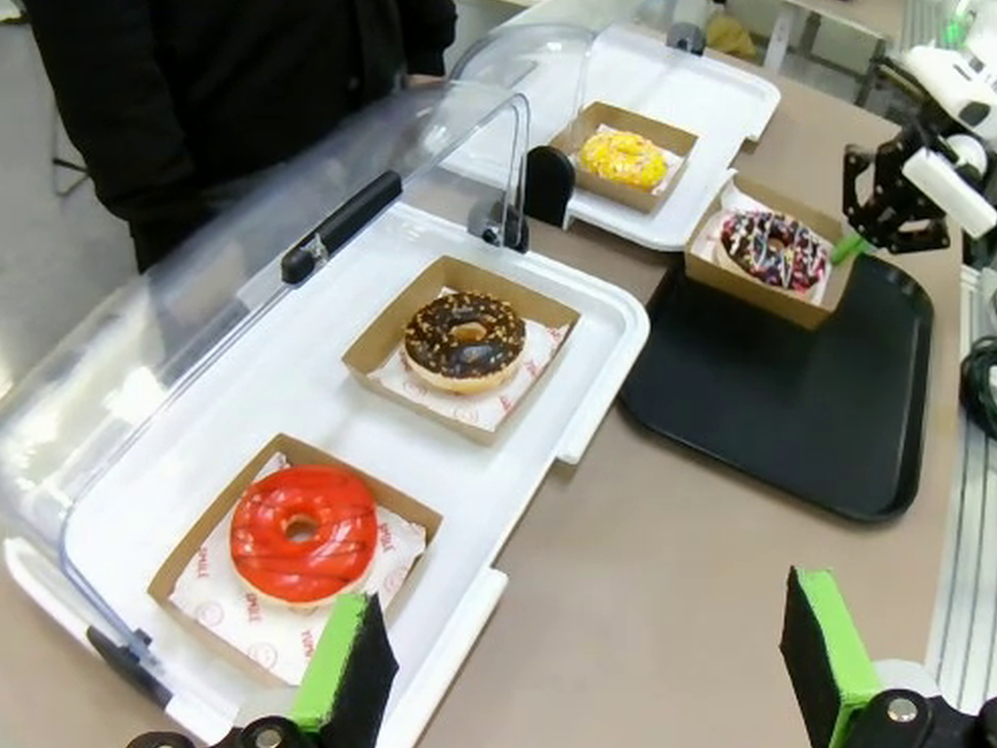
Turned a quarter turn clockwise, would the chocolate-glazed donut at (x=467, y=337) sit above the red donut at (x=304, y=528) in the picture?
No
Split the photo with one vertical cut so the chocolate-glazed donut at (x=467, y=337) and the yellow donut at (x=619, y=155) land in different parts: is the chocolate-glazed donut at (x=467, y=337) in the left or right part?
Left
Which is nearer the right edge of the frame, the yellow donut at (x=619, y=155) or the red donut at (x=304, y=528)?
The yellow donut
